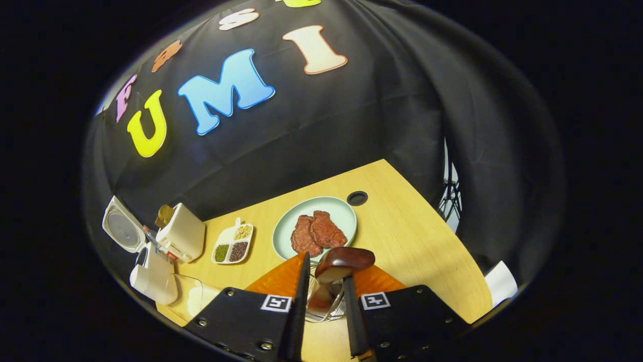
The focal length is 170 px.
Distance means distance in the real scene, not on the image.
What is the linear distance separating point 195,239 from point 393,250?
24.14 inches

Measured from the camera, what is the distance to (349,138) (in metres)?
0.55

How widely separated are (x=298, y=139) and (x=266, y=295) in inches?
21.15

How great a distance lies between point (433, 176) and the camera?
0.56m

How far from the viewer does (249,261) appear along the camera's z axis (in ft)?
1.10

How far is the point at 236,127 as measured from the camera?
495 mm

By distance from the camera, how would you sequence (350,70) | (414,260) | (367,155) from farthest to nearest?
(367,155)
(350,70)
(414,260)

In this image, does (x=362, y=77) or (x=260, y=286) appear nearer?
(x=260, y=286)

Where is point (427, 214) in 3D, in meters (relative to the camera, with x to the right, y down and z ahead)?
(0.213, 0.076, 0.272)

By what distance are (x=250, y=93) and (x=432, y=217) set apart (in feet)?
2.15

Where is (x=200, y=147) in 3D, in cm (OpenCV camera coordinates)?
(-47.2, -15.1, 49.8)

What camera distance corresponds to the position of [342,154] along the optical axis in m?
0.58

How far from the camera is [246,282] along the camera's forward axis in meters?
0.28

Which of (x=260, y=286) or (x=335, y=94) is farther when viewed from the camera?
(x=335, y=94)

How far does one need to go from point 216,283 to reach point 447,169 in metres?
0.95

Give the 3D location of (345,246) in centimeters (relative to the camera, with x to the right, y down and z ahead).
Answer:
(4.4, 13.4, 27.2)

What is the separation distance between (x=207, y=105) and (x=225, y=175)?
0.33 meters

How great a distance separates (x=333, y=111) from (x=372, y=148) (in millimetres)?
210

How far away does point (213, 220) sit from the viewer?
22.52 inches

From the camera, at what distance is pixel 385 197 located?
360mm

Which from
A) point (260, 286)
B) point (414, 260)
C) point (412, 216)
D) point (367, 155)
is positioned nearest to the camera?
point (260, 286)

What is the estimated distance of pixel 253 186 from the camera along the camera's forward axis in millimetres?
611

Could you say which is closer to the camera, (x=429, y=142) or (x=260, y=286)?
(x=260, y=286)
